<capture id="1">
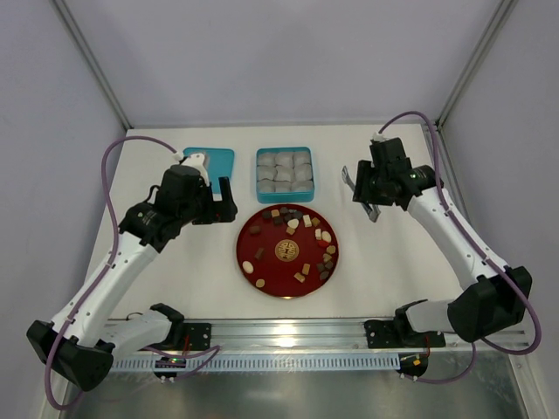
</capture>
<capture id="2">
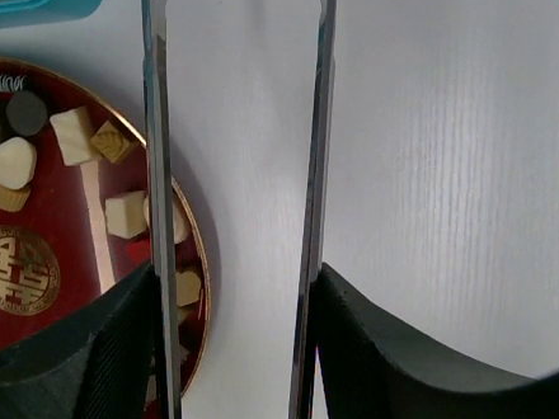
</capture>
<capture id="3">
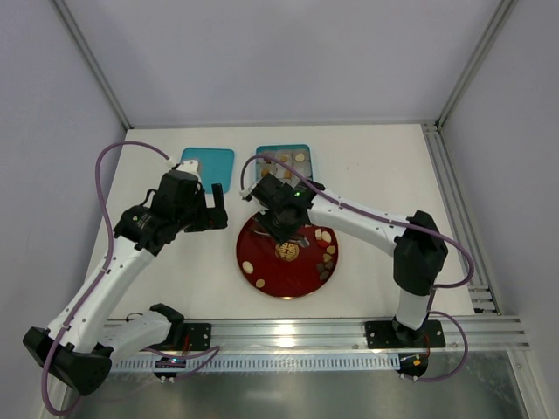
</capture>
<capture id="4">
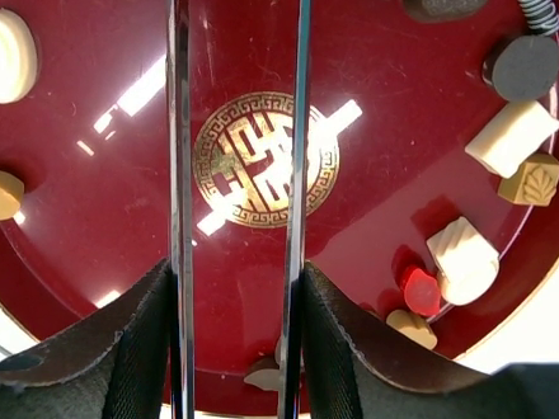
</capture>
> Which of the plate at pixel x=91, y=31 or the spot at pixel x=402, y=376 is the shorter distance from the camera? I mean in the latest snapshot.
the spot at pixel x=402, y=376
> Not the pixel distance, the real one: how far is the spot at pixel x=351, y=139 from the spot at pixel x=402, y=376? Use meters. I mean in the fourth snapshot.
0.181 m
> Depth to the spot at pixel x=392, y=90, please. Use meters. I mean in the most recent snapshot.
0.229 m
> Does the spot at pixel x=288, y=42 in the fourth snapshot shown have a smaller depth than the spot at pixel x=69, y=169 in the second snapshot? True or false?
true
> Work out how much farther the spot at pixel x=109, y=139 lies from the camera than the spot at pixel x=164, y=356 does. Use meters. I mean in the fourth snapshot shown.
0.113 m
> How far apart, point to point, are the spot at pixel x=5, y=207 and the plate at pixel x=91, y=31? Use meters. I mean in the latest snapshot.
0.091 m
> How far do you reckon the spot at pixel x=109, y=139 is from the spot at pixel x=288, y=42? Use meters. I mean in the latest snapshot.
0.093 m
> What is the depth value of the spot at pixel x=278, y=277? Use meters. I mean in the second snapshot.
0.335 m
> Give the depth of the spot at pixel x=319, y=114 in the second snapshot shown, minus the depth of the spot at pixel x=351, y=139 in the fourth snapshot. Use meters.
0.067 m
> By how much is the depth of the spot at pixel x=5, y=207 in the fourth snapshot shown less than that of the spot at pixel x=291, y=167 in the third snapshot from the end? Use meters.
0.092 m
